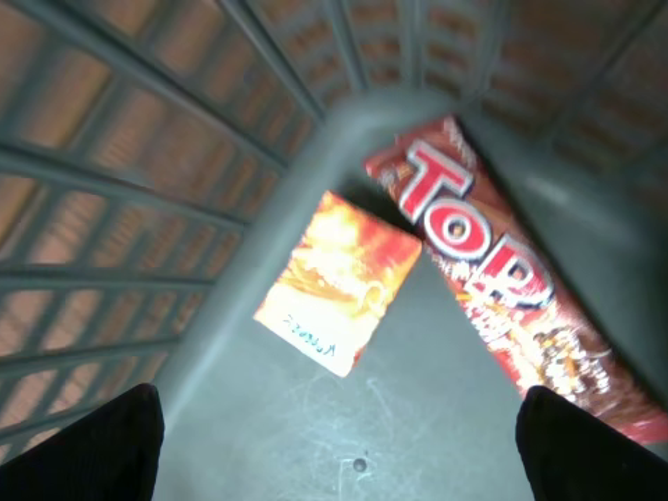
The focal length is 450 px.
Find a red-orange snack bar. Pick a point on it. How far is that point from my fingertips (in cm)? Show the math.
Where the fingertips would meet: at (331, 411), depth ≈ 9.5 cm
Red-orange snack bar: at (550, 350), depth ≈ 20.4 cm
Forward = object depth - fingertip depth = 20.4 - 9.5 = 10.9 cm
Right of the fingertips ≈ 9.8 cm
Down from the fingertips ≈ 1.1 cm
Total distance = √(forward² + right² + down²) = √(10.9² + 9.8² + 1.1²) = 14.7 cm
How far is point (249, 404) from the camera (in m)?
0.248
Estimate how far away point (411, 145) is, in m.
0.224
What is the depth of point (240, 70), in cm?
16.8
